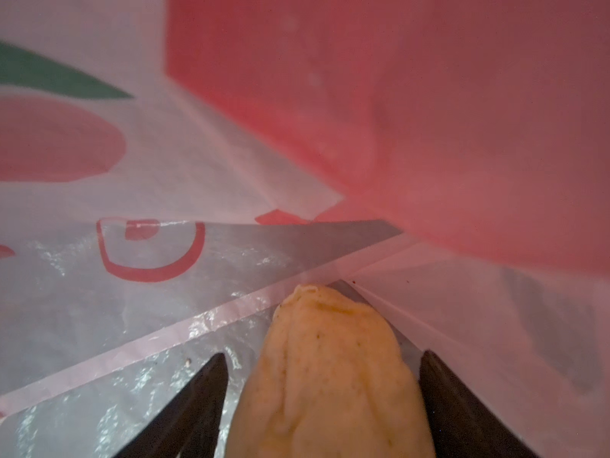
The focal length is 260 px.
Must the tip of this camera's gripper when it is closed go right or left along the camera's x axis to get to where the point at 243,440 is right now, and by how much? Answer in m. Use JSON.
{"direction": "left", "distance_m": 0.022}

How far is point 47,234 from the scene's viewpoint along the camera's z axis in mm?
137

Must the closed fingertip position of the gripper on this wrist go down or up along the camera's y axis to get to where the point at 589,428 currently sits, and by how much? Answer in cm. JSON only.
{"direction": "down", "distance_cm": 4.0}

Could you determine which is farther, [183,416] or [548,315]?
[548,315]

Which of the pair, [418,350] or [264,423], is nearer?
[264,423]

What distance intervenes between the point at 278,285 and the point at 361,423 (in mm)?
73

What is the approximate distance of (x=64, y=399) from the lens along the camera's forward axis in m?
0.128

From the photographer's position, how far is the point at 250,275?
0.438 ft

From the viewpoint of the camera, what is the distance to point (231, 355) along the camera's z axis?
0.420 ft

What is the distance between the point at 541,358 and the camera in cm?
12.1

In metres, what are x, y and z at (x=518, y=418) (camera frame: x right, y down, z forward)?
(0.102, 0.084, 0.118)

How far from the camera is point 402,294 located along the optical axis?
0.423 feet

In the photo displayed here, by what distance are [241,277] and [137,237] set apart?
0.057 m

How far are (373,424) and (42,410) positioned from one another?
0.153m

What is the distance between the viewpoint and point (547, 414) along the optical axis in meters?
0.117

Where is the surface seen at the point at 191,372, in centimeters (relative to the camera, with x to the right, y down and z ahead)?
(-5.4, 6.4, 12.8)

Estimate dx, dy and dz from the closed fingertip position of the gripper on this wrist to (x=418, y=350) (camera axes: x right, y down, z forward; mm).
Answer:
(51, 7, 29)

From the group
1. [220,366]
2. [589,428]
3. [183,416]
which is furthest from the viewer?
[589,428]

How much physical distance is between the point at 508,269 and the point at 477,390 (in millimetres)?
58

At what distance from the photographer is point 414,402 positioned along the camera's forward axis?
76mm

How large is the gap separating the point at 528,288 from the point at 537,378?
0.040 meters

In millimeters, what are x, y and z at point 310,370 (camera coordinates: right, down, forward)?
(2, 38, 75)

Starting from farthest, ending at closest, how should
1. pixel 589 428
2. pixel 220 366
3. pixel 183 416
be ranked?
pixel 589 428, pixel 220 366, pixel 183 416

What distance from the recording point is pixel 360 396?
0.072 meters

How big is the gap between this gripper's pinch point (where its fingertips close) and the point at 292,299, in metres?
0.025

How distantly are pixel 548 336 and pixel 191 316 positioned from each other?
0.177 metres

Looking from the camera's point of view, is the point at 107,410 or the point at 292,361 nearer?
the point at 292,361
